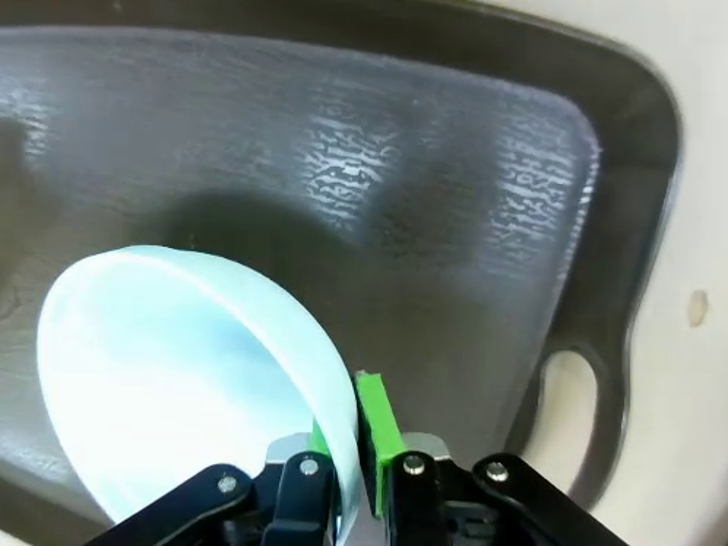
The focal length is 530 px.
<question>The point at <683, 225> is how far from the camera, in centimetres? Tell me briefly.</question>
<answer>Seen from the camera, the point at <683, 225> lies at a depth of 17.0 cm.</answer>
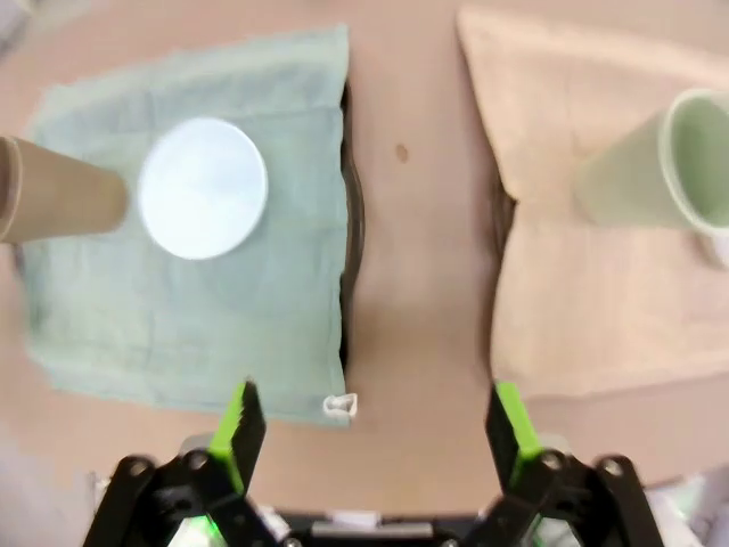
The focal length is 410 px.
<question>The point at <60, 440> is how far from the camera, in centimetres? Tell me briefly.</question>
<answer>Seen from the camera, the point at <60, 440> lies at a depth of 41.5 cm.</answer>
